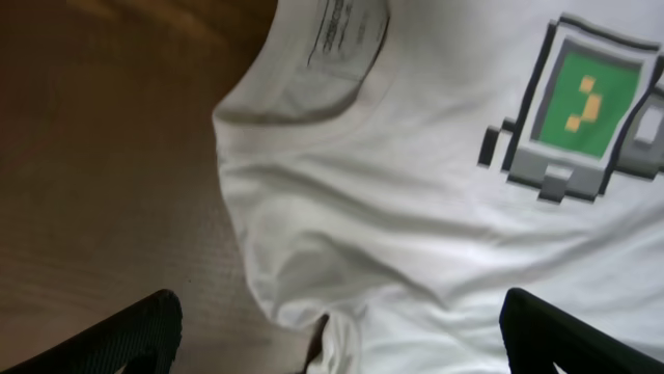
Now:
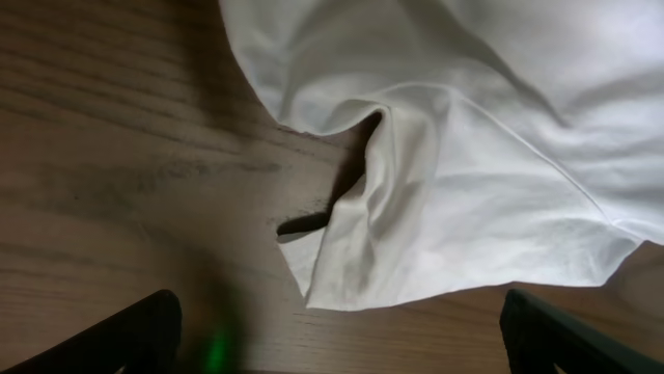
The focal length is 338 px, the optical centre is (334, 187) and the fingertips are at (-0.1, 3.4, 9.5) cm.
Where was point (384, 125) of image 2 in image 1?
[330, 321]
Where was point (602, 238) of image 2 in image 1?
out of view
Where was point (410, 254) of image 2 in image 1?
out of view
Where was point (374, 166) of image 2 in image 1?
[327, 345]
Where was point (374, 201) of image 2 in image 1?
[330, 365]
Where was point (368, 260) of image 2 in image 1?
out of view
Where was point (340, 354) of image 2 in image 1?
out of view
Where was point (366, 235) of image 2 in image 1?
out of view
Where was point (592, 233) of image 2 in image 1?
out of view
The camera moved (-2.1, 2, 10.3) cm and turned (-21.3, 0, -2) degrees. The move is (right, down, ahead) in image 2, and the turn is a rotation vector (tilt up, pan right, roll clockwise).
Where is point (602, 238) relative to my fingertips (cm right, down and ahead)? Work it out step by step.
In image 1: out of view, so can't triangulate
Depth by eye ≈ 17.1 cm
Right of the camera = (x - centre x) · depth / focal length = (602 - 334) · 17.1 / 338 = 13.6 cm
Down from the camera = (y - centre y) · depth / focal length = (238 - 187) · 17.1 / 338 = 2.6 cm
From the fingertips = (right, down, depth) - fingertips = (13.6, 2.6, 17.1) - (-0.1, 3.4, 9.5) = (13.7, -0.8, 7.6) cm
Would the fingertips close on that exact spot? no
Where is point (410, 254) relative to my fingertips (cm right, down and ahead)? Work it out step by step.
In image 1: out of view, so can't triangulate
Depth by eye ≈ 17.5 cm
Right of the camera = (x - centre x) · depth / focal length = (410 - 334) · 17.5 / 338 = 3.9 cm
Down from the camera = (y - centre y) · depth / focal length = (254 - 187) · 17.5 / 338 = 3.5 cm
From the fingertips = (right, down, depth) - fingertips = (3.9, 3.5, 17.5) - (-0.1, 3.4, 9.5) = (4.0, 0.1, 8.0) cm
Would the fingertips close on that exact spot? no
